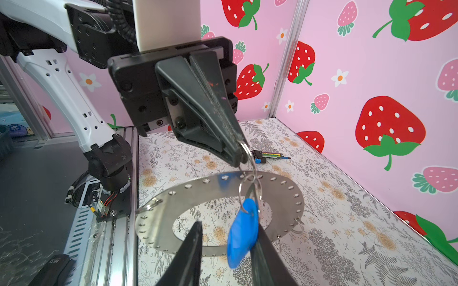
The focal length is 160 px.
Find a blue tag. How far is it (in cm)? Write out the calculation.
Pixel: (242, 237)
Endpoints: (229, 267), (255, 204)
Span in the image = sqrt((255 - 229)^2 + (267 - 204)^2) = 68 px
Actual span: about 3.6 cm
Distance from the camera = focal length * actual span / span in the image = 160 * 3.6 / 68 = 8.5 cm
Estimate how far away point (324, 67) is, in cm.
67.4
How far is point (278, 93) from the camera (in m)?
0.904
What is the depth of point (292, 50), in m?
0.793
